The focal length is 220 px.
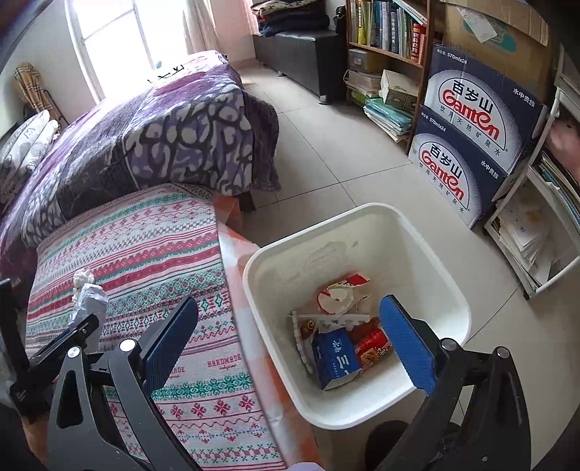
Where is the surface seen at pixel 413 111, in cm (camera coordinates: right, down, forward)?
(45.4, -46.1, 63.7)

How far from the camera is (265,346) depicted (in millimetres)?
204

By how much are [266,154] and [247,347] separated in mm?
383

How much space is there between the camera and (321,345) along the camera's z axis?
14.77 inches

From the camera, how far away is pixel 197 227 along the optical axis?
0.305m

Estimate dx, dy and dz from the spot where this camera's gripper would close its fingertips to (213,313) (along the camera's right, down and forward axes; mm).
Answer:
(-84, 46, 92)

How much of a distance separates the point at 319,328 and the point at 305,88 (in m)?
1.340

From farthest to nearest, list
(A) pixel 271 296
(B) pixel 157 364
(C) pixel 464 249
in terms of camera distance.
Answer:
(C) pixel 464 249 > (A) pixel 271 296 > (B) pixel 157 364

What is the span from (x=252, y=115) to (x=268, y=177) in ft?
0.466

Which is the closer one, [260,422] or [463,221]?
[260,422]

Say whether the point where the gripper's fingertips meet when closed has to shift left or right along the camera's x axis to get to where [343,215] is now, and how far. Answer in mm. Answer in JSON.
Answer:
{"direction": "right", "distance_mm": 67}

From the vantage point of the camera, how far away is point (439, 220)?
1.856ft

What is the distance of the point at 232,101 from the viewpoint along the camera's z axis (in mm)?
382

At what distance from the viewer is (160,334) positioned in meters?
0.072

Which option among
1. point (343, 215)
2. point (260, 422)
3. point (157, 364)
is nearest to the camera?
point (157, 364)

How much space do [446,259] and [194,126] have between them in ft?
2.236

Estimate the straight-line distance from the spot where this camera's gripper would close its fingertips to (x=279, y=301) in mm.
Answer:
240

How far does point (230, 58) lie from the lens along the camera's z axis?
163.3 centimetres

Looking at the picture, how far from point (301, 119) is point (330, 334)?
2.999 ft

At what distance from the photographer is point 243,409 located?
0.539ft

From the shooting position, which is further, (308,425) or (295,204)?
(295,204)

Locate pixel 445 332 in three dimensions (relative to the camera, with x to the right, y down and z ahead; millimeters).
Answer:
(196, 121, 212)

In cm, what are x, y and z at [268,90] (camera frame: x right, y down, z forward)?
(-13.8, -94.4, 121.4)

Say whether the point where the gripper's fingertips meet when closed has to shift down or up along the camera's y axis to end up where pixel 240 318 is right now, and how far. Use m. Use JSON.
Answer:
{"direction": "down", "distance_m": 0.048}

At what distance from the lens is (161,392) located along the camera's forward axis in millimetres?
172

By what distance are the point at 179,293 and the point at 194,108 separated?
1.147ft

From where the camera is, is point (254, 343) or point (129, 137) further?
point (129, 137)
